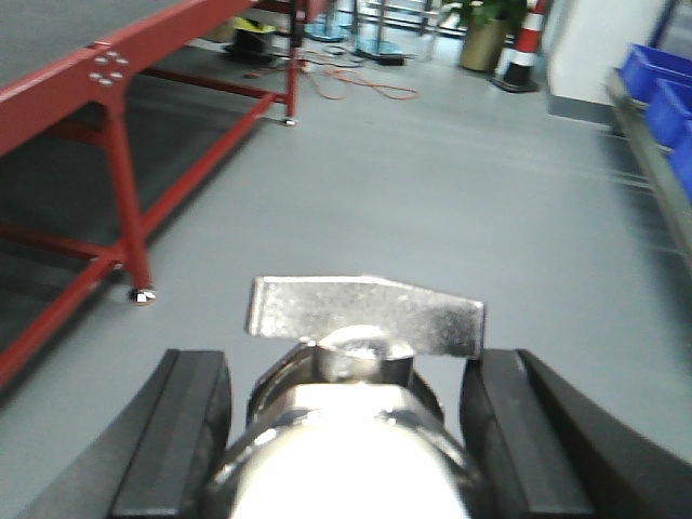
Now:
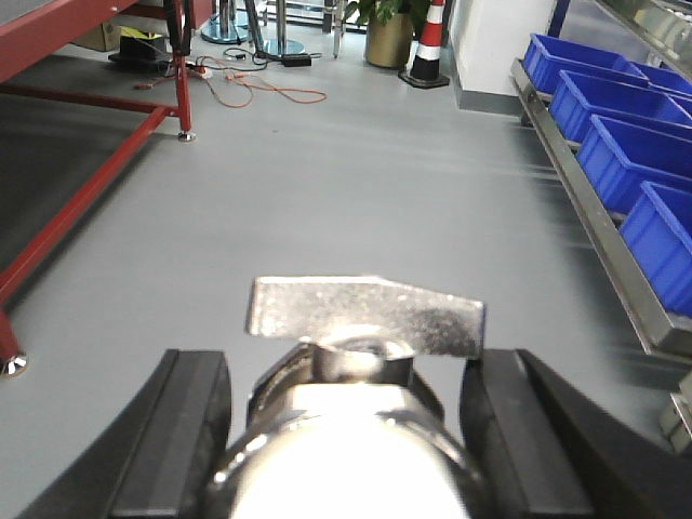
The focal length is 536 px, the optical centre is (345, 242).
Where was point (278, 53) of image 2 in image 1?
[374, 52]
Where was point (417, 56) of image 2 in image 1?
[510, 62]
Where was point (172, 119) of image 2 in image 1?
[279, 105]
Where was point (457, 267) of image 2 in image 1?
[538, 259]
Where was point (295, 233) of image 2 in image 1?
[384, 213]
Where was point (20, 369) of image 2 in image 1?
[149, 300]
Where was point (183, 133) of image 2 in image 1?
[286, 119]
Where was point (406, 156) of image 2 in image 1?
[492, 154]
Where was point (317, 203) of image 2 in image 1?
[405, 190]
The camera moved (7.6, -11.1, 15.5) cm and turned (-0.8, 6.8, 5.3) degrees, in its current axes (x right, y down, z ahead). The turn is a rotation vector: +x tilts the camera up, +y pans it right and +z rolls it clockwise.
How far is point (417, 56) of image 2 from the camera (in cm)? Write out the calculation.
Same point in image 1: (510, 62)
Lens distortion: small
Without the rotation = (510, 62) rotated by (0.8, -6.8, -5.3) degrees = (426, 47)
Shift in x = 426 − 417 = 9 px, too small to triangulate
Depth ≈ 316.4 cm
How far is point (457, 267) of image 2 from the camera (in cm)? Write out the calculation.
Same point in image 1: (538, 259)
Lens distortion: small
Without the rotation = (538, 259) rotated by (0.8, -6.8, -5.3) degrees = (469, 237)
Shift in y = 237 − 267 = -30 px
Pixels from centre = 237 − 242 = -5 px
Depth = (focal length × move down − pixels from centre × move ahead) ÷ shift = (536 × (-11.1) − (-5) × 15.5) ÷ (-30) = (-5949.6 − (-77.5)) ÷ (-30) = -5872.1 ÷ (-30) = 195.7 cm
